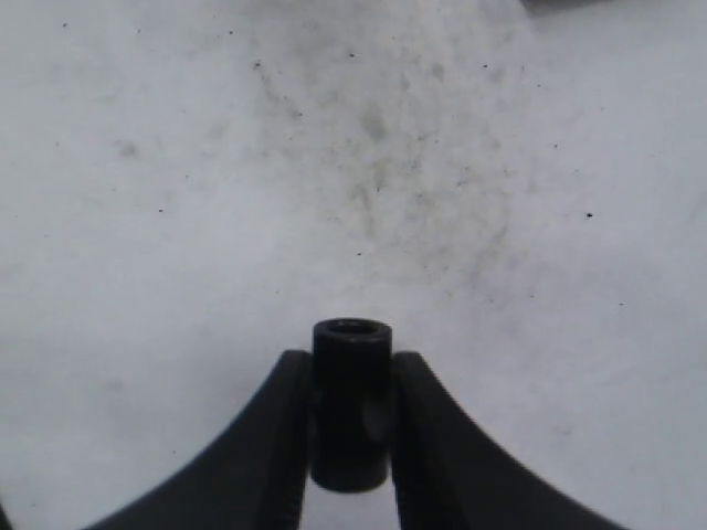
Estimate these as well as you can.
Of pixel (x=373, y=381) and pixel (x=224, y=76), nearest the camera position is pixel (x=373, y=381).
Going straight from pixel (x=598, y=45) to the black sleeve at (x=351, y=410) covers 0.336 meters.
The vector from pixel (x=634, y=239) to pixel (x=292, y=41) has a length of 0.255 meters.
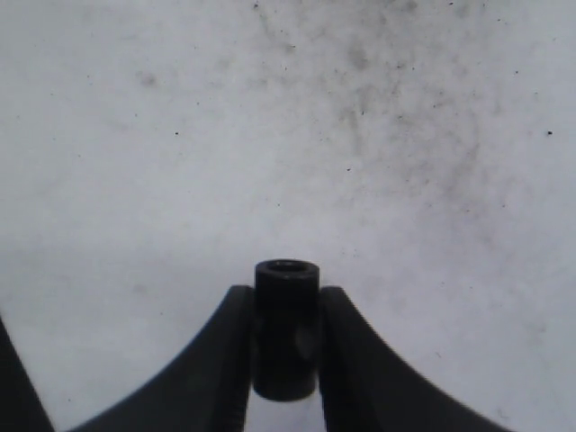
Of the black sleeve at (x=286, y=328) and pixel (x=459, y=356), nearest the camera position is the black sleeve at (x=286, y=328).
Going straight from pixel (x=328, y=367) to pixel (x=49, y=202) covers 0.205 meters.
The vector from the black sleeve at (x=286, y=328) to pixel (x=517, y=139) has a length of 0.276 meters.
